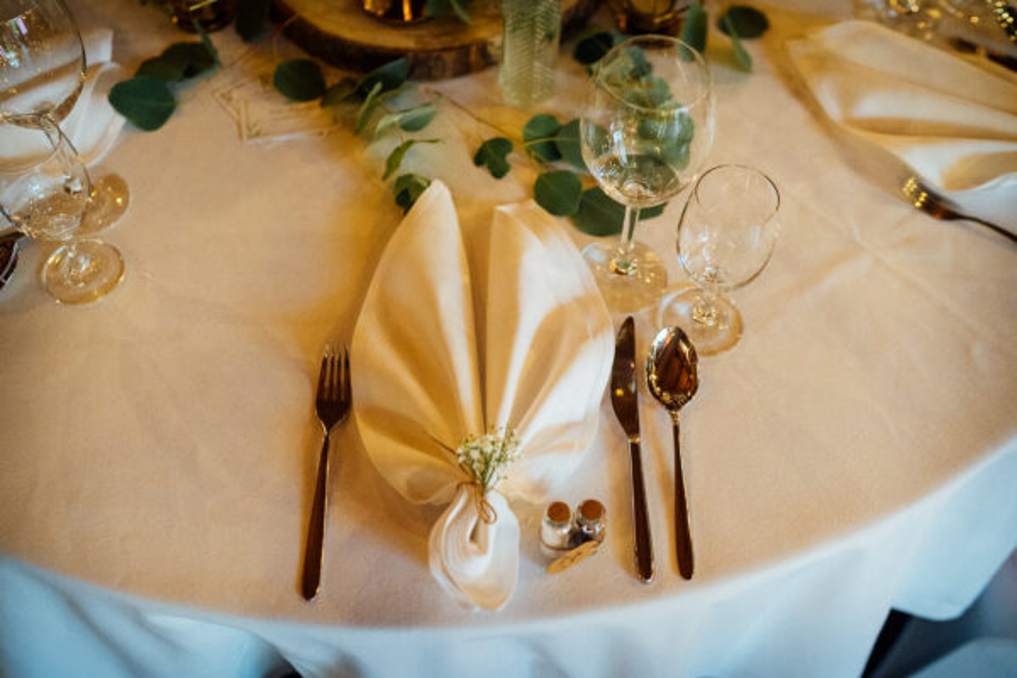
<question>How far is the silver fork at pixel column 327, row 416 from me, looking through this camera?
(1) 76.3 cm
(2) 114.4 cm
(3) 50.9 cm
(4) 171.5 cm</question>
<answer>(1)</answer>
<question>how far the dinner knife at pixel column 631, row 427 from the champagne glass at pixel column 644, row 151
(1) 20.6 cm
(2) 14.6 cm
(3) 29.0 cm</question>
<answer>(1)</answer>
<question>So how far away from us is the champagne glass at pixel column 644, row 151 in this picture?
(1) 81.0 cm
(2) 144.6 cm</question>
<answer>(1)</answer>
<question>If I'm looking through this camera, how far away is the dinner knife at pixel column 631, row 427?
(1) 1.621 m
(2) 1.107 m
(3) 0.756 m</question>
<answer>(3)</answer>
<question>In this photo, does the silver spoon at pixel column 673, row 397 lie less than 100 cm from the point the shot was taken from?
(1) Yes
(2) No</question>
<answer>(1)</answer>
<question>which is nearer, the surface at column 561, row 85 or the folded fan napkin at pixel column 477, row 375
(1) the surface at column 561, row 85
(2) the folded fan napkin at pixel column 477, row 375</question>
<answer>(2)</answer>
